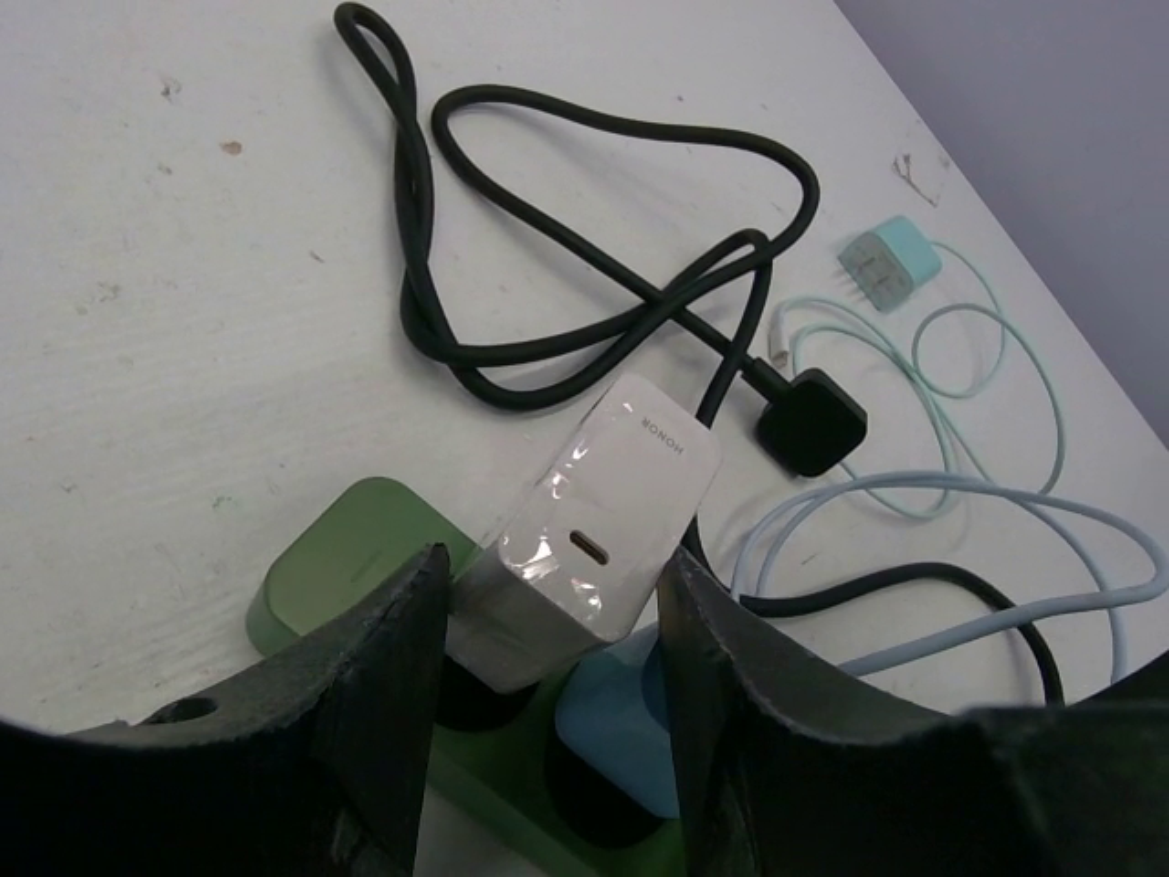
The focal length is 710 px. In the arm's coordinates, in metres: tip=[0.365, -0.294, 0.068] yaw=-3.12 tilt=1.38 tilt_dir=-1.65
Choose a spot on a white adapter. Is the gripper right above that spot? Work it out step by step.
White adapter: at (561, 585)
Where the gripper would land: (556, 562)
Offset right in the image ≈ -0.008 m
Offset up in the image ≈ -0.013 m
Image right, in the arm's axes = (cos(yaw), sin(yaw)) = (cos(-3.12), sin(-3.12)) = (-1.000, -0.022)
Image up, in the arm's axes = (-sin(yaw), cos(yaw)) = (0.022, -1.000)
Move = offset right · image right + offset up · image up = -0.008 · (-1.000, -0.022) + (-0.013) · (0.022, -1.000) = (0.008, 0.013) m
New position = tip + move = (0.365, -0.294) + (0.008, 0.013) = (0.373, -0.281) m
Distance to move = √(0.008² + 0.013²) = 0.015 m
Lined up (within 0.02 m)? 0.015 < 0.02, so yes
